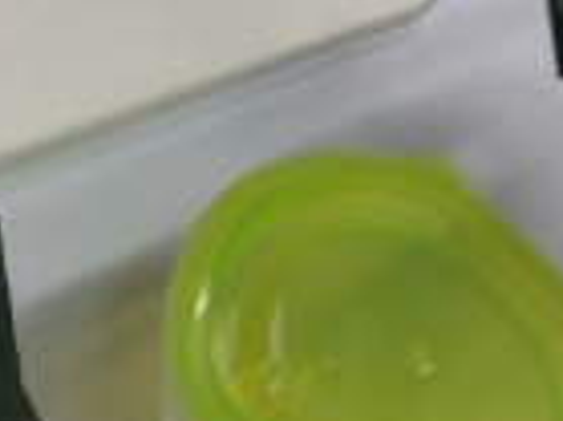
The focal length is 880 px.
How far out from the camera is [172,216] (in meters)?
0.25

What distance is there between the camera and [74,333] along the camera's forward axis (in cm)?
21.6

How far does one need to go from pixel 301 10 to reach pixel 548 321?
0.18 meters

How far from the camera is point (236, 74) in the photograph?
288 millimetres

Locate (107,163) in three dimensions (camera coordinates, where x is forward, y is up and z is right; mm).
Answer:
(255, 13, -49)

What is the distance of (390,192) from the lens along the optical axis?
190mm

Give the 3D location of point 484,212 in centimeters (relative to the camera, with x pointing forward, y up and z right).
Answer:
(19.4, 0.0, 4.6)

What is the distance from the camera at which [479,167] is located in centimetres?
33.1

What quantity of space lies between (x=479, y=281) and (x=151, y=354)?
0.277 feet

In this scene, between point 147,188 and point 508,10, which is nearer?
point 147,188

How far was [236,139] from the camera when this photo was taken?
0.28 meters

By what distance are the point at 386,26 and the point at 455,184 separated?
0.17 metres

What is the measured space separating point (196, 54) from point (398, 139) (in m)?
0.08

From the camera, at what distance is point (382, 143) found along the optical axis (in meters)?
0.32

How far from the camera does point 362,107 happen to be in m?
0.32
